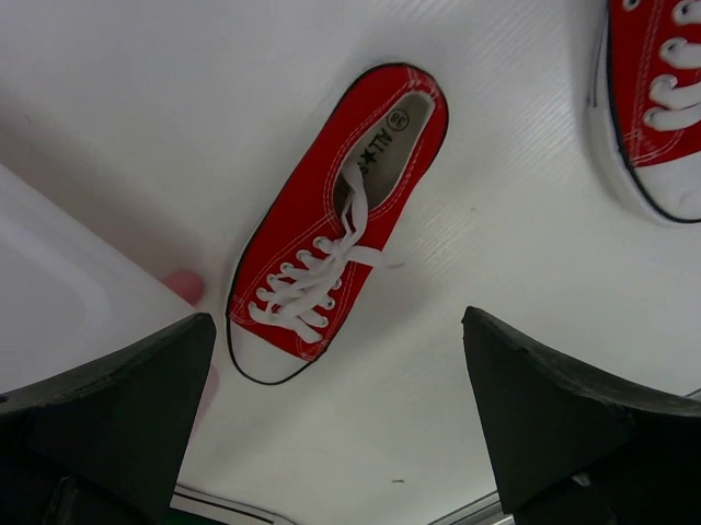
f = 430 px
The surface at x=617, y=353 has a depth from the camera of 332 mm.
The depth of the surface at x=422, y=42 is 248 mm.
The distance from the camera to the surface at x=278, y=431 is 412 mm.
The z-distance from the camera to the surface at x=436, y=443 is 398 mm.
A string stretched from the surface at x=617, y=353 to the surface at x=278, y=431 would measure 301 mm.
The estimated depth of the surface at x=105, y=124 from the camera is 290 mm.
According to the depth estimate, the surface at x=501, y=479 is 115 mm from the camera.
